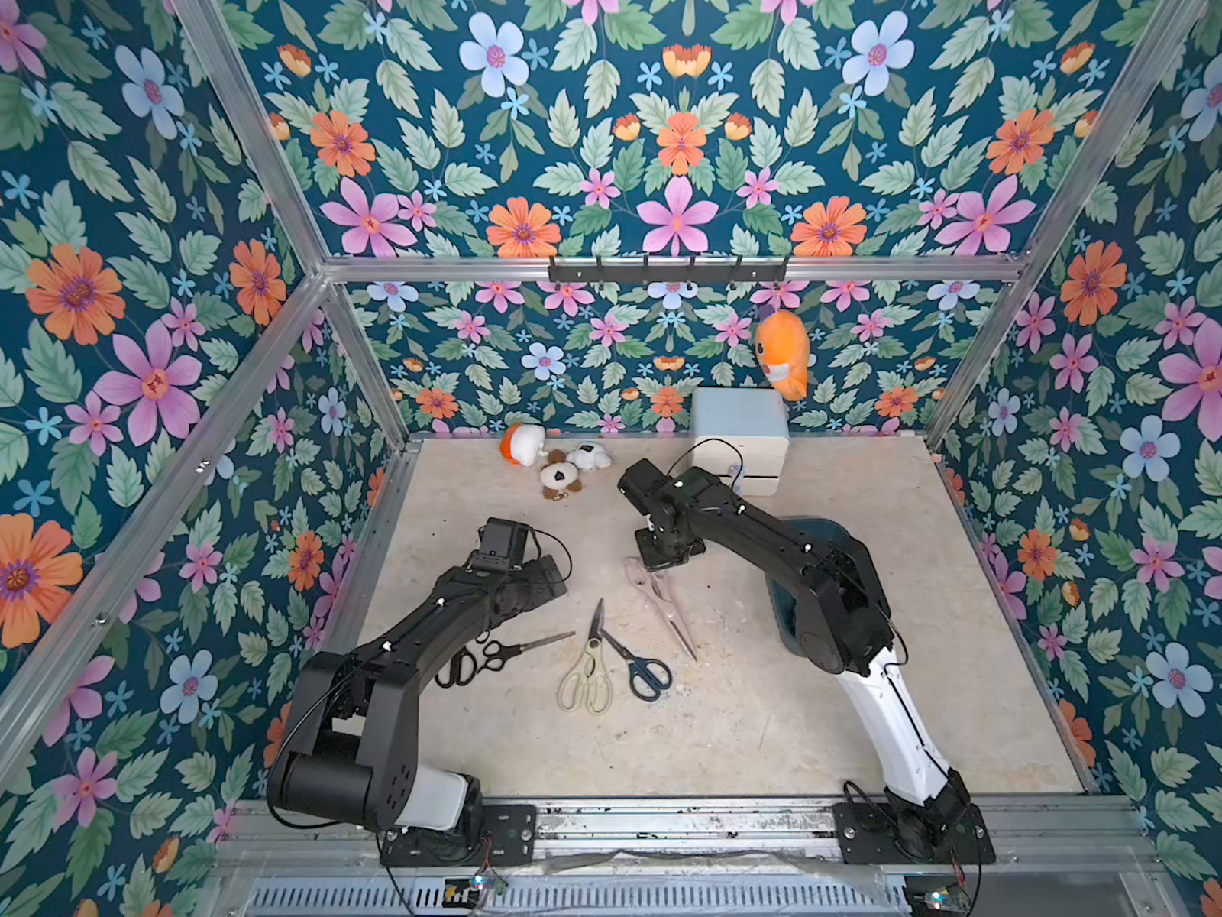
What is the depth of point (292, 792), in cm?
43.5
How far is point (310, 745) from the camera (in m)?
0.441
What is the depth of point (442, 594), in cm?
61.9
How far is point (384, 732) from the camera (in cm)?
43.8
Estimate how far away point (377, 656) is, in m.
0.485
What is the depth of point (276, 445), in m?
0.879
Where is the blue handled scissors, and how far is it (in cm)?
(648, 677), 89.3 cm
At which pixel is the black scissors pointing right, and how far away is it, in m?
(494, 653), 0.914 m
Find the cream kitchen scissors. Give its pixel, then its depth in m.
(589, 686), 0.878 m
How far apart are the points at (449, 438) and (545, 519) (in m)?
0.340
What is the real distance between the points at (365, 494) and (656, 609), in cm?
65.7
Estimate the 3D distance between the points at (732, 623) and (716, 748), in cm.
20.8
